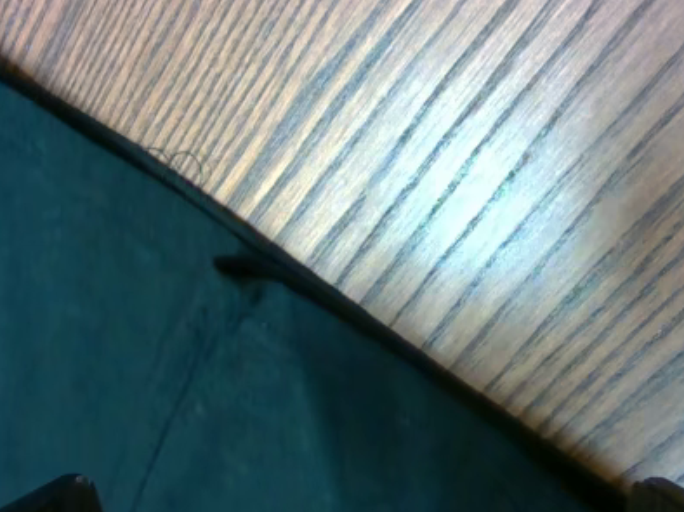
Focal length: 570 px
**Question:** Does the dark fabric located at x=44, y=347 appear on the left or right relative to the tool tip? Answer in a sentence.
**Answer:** The side of the gripper that the dark fabric located at x=44, y=347 is on is the left.

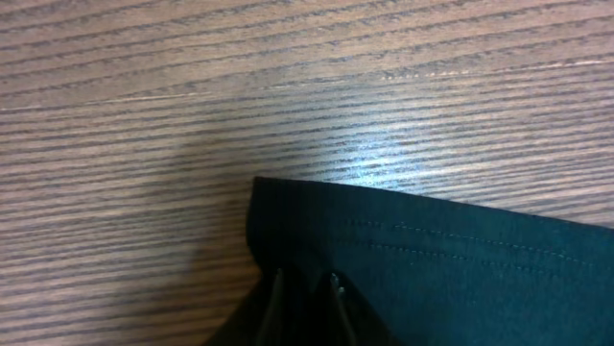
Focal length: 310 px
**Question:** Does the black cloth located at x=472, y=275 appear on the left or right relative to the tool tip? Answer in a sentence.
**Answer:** The side of the gripper that the black cloth located at x=472, y=275 is on is the right.

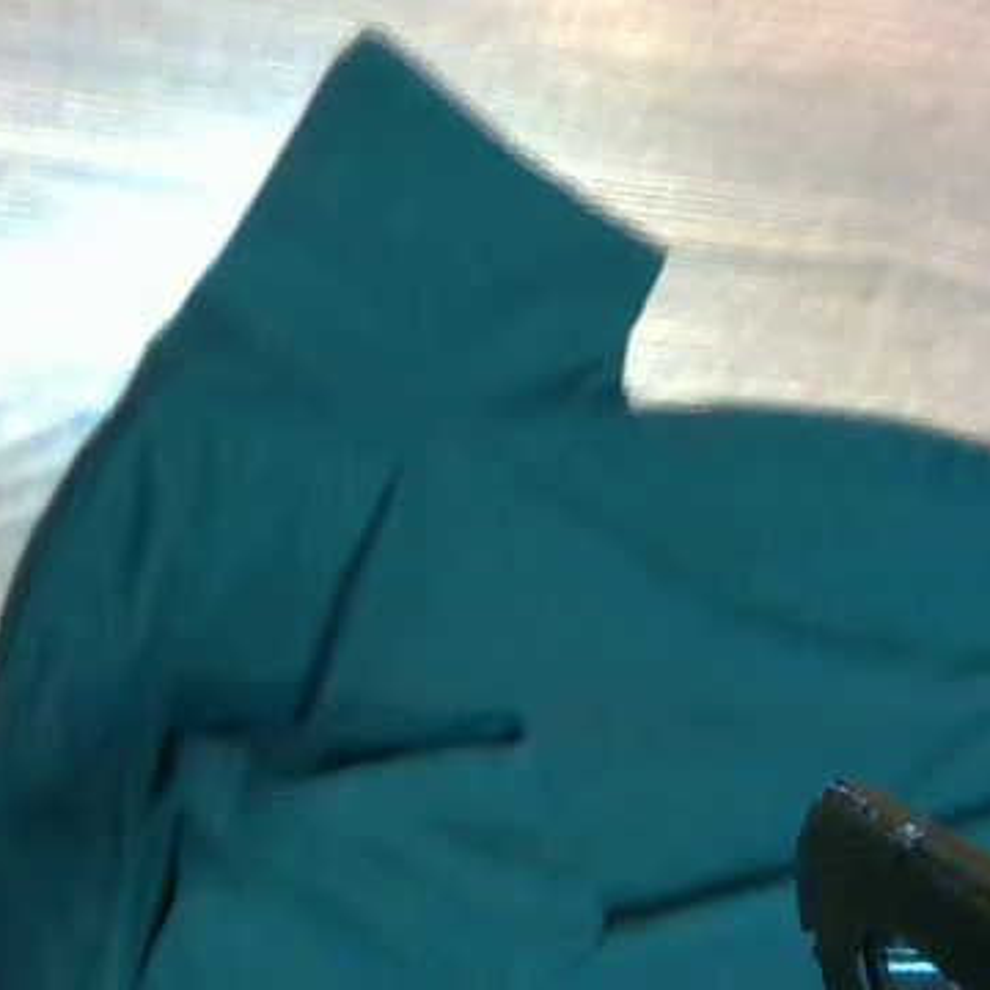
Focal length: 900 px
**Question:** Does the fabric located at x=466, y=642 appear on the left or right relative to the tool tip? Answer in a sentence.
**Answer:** The side of the gripper that the fabric located at x=466, y=642 is on is the right.

